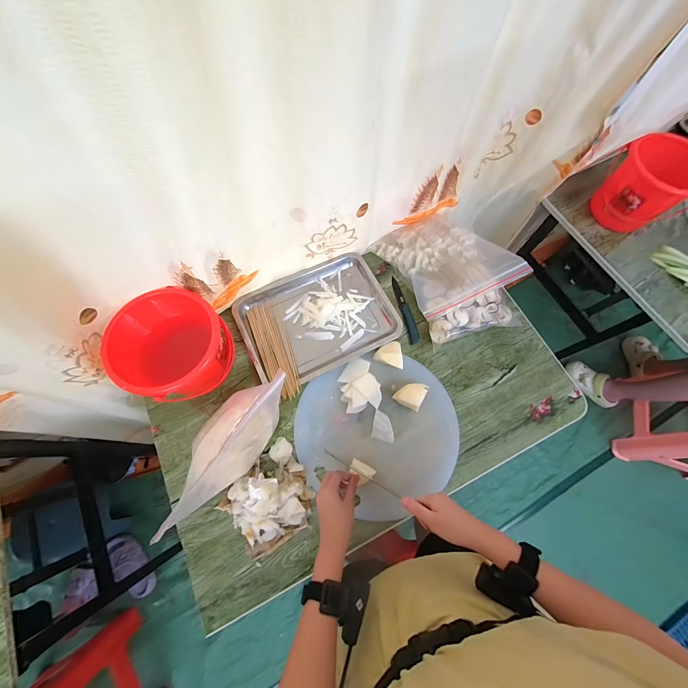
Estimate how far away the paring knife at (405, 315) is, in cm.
74.5
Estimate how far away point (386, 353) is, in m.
0.657
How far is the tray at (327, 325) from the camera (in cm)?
72.1
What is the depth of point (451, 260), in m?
0.653
